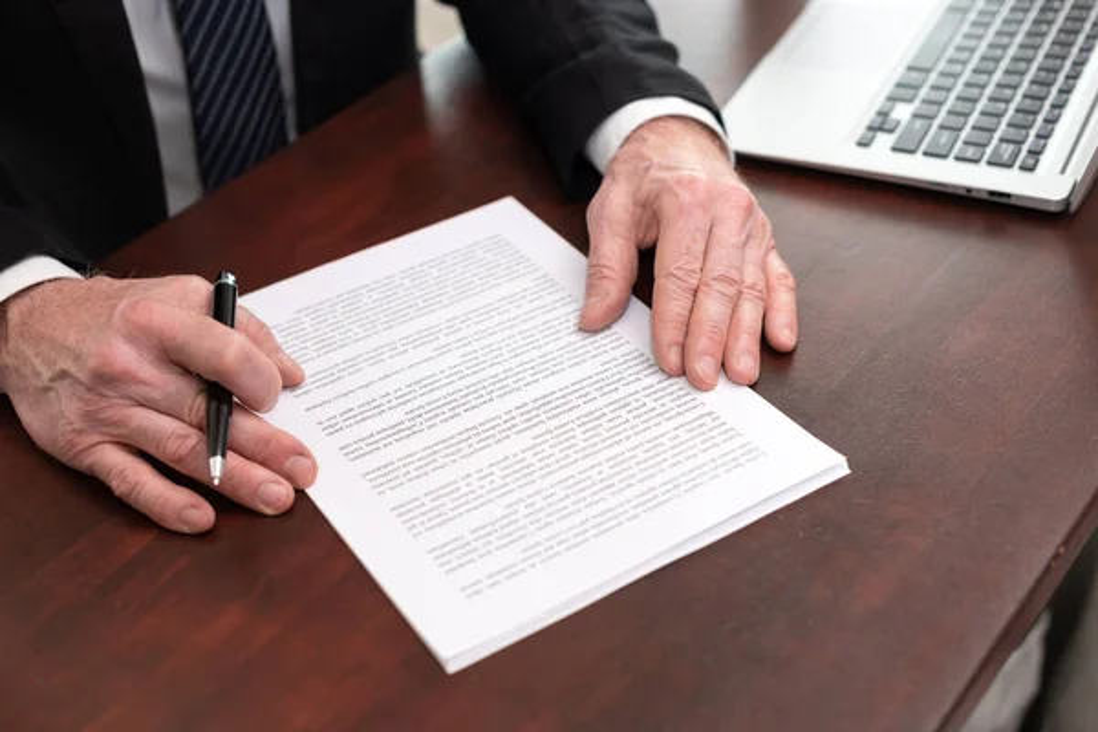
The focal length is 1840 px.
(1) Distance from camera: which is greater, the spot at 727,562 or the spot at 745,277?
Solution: spot at 745,277
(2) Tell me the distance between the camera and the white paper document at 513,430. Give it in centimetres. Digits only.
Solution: 84
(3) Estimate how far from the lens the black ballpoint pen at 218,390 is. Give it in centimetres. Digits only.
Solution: 83
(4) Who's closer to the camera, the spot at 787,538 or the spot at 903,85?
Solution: spot at 787,538
